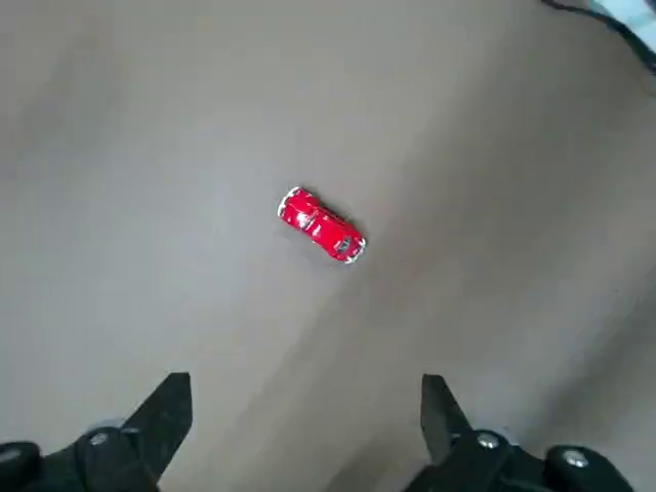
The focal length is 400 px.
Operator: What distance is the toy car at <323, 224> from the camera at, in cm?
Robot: ~47.2 centimetres.
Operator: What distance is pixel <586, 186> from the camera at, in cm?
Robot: ~48.8 centimetres.
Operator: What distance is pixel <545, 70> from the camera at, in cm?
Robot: ~46.5 centimetres.
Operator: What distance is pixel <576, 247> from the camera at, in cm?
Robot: ~50.2 centimetres.
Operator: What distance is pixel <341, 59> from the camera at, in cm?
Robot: ~46.7 centimetres.
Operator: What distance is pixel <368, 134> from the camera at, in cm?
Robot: ~48.2 centimetres.
